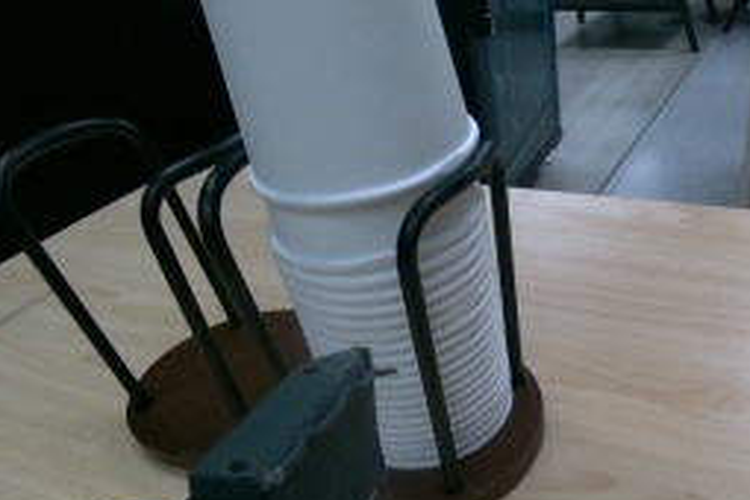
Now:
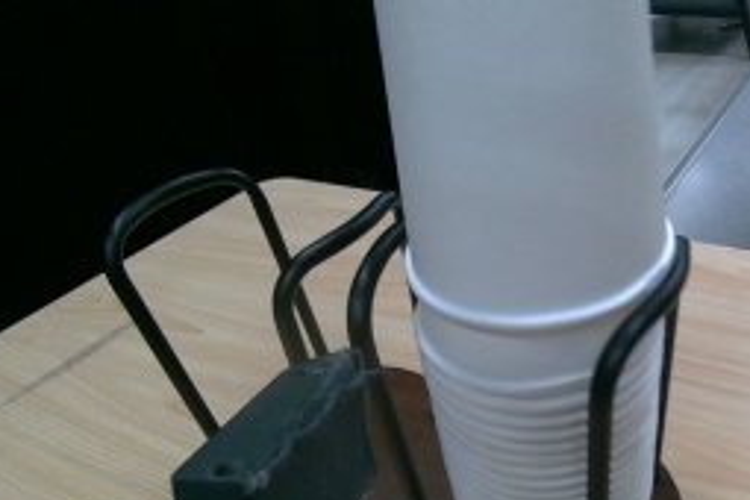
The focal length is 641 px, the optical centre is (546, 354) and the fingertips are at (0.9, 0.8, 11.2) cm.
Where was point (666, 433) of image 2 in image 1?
[531, 340]
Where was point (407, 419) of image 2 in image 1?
[281, 342]
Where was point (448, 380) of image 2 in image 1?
[291, 268]
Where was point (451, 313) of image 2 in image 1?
[280, 199]
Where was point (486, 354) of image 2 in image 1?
[314, 236]
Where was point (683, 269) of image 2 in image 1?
[480, 161]
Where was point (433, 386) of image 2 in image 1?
[285, 280]
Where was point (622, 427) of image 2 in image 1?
[445, 303]
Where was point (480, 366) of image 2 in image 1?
[311, 248]
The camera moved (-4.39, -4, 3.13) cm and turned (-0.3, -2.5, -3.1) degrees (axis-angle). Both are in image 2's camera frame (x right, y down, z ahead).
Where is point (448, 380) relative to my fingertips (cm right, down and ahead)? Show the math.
Match in image 1: (291, 268)
Lens distortion: small
Without the rotation = (291, 268) rotated by (0.3, 2.5, 3.1) degrees = (328, 253)
Parallax in y = 253 - 380 = -127 px
Pixels from centre = 253 - 354 = -101 px
Depth = (focal length × move down - pixels from centre × move ahead) / parallax = (641 × (-4) - (-101) × 3.13) / (-127) = (-2564 - (-316.13)) / (-127) = -2247.87 / (-127) = 17.7 cm
Right of the camera = (x - centre x) × depth / focal length = (448 - 546) × 17.7 / 641 = -2.7 cm
Down from the camera = (y - centre y) × depth / focal length = (380 - 354) × 17.7 / 641 = 0.7 cm
From the fingertips = (right, down, depth) - fingertips = (-2.7, 0.7, 17.7) - (0.9, 0.8, 11.2) = (-3.6, -0.1, 6.5) cm
If I closed now, would that point be between the fingertips? no
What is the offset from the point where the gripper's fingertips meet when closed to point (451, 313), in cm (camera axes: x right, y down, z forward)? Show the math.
Match in image 1: (280, 199)
Lens distortion: small
Without the rotation = (280, 199) rotated by (0.3, 2.5, 3.1) degrees = (321, 185)
Parallax in x = 321 - 451 = -130 px
Pixels from centre = 321 - 546 = -225 px
Depth = (focal length × move right - pixels from centre × move ahead) / parallax = (641 × (-4.39) - (-225) × 3.13) / (-130) = (-2813.99 - (-704.25)) / (-130) = -2109.74 / (-130) = 16.2 cm
Right of the camera = (x - centre x) × depth / focal length = (451 - 546) × 16.2 / 641 = -2.4 cm
Down from the camera = (y - centre y) × depth / focal length = (313 - 354) × 16.2 / 641 = -1.0 cm
From the fingertips = (right, down, depth) - fingertips = (-2.4, -1.0, 16.2) - (0.9, 0.8, 11.2) = (-3.3, -1.8, 5.0) cm
If I closed now, would that point be between the fingertips? no
